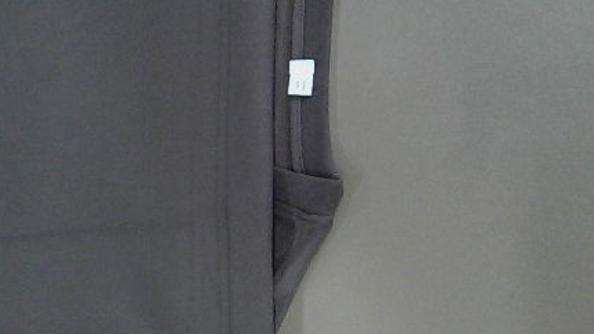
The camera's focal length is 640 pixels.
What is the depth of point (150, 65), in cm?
37.2
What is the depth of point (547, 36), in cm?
28.4
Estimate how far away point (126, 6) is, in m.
0.38
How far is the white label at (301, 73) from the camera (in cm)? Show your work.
Real size: about 1.8 cm
Edges: (301, 60), (301, 94)
Size in the image = 94 - 60 = 34 px
Depth = focal length * real size / size in the image = 640 * 1.8 / 34 = 33.9 cm
